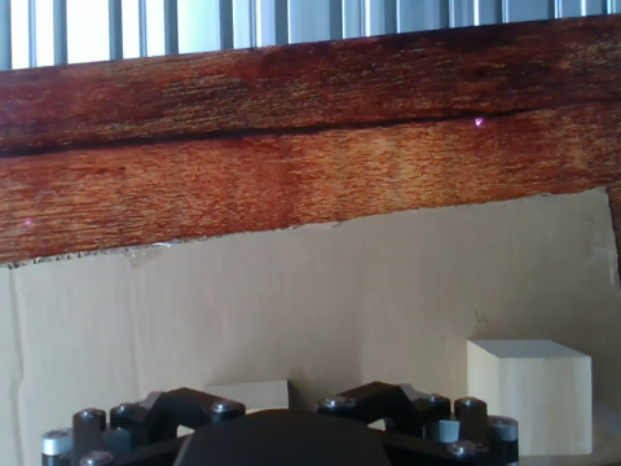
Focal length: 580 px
distance from camera to the spot at pixel 454,302?
1. 27 centimetres
2. 42 centimetres
2
Quick one: depth of the spot at pixel 603,123?
1. 22 centimetres
2. 43 centimetres
2
I need to know: is the spot at pixel 76,387 over 29 centimetres from the camera?
1. No
2. Yes
2
Is it the spot at pixel 505,48 or the spot at pixel 550,373 that's farther from the camera?
1. the spot at pixel 505,48
2. the spot at pixel 550,373
1
How far apart, point to point, are the spot at pixel 454,302 and the spot at pixel 492,260?
1. 4 centimetres
2. 2 centimetres
1
In this picture, how far from the camera is the spot at pixel 370,317?
1. 42 centimetres
2. 29 centimetres
3. 62 centimetres
4. 91 centimetres
1
what is distance of the spot at pixel 492,260 to the camera
1. 6 centimetres
2. 42 centimetres
3. 22 centimetres
4. 11 centimetres
2
